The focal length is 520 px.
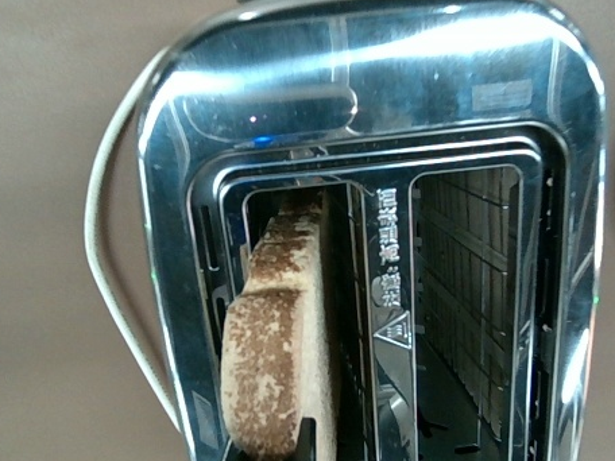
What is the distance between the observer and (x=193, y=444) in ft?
0.595

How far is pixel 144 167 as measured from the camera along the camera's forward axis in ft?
0.513

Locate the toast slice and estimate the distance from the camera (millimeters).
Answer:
(277, 367), 134 millimeters

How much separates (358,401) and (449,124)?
0.346ft

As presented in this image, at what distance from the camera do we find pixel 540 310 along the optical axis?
183mm

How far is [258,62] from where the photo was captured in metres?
0.150

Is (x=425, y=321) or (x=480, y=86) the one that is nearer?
(x=480, y=86)

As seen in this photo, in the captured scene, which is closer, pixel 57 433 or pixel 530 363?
pixel 530 363

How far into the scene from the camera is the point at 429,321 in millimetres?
259

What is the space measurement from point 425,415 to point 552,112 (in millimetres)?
139

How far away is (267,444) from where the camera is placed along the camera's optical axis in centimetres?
13.2

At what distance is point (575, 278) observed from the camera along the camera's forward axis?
0.180m

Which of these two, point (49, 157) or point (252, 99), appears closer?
point (252, 99)

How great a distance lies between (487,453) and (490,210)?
4.00 inches

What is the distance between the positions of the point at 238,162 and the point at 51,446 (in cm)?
33.0

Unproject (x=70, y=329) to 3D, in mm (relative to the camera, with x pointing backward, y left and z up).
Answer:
(-354, 162, -68)

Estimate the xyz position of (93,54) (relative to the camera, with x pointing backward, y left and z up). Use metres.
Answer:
(-0.312, 0.126, 0.104)

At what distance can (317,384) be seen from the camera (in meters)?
0.162
